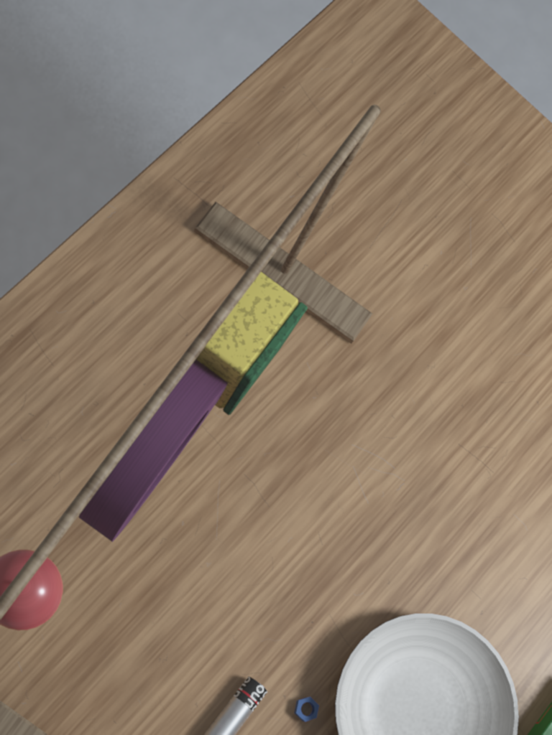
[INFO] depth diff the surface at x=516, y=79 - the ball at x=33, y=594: 1.50 metres.
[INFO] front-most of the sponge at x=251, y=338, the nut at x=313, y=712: The sponge.
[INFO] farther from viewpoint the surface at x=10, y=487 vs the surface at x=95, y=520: The surface at x=10, y=487.
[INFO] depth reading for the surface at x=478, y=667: 0.93 metres.
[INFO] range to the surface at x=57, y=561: 0.91 metres.
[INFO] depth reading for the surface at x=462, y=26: 2.14 metres.
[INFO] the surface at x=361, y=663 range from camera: 0.91 metres.
